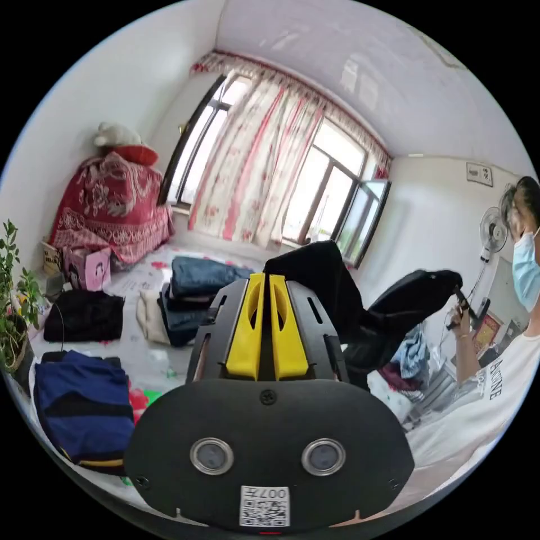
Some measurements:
In this photo, of the surface at (216, 247) and the surface at (259, 153), the more distant one is the surface at (216, 247).
In camera coordinates, the surface at (133, 311) has a depth of 0.6 m.
The z-distance from the camera to the surface at (149, 216) is 1.0 m.
In camera coordinates, the surface at (177, 178) has a depth of 1.5 m.
Seen from the camera, the surface at (354, 204) lies at a depth of 2.4 m.
The camera depth at the surface at (370, 282) is 2.2 m.
The actual distance between the surface at (216, 247) and the surface at (259, 153) is close to 1.2 m.
The actual distance between the surface at (133, 311) and the surface at (370, 282) is close to 2.8 m.
